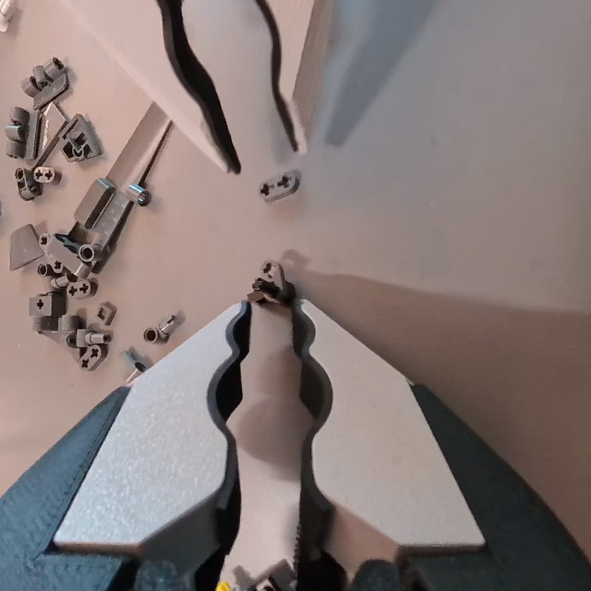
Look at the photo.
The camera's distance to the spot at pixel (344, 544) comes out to 6.4 cm.
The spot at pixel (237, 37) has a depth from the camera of 18.2 cm.
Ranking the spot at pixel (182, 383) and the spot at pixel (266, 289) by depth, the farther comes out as the spot at pixel (266, 289).
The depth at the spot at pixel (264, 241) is 16.4 cm.
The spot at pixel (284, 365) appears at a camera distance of 15.4 cm.
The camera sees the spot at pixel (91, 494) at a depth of 6.4 cm.
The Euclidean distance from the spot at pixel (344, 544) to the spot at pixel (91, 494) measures 4.4 cm.
